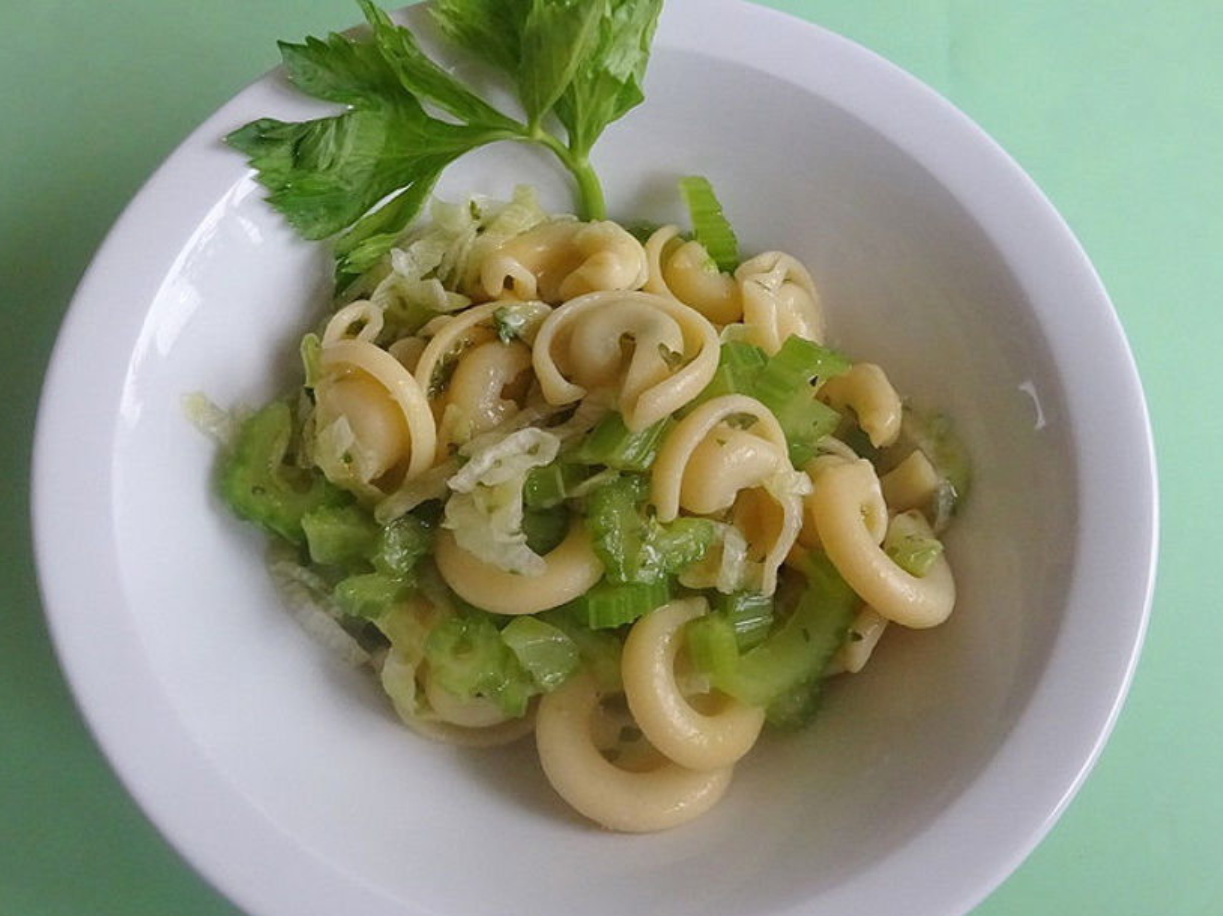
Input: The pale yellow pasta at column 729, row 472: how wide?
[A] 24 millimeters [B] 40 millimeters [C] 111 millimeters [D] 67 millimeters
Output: A
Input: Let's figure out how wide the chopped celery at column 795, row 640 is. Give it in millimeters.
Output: 10 millimeters
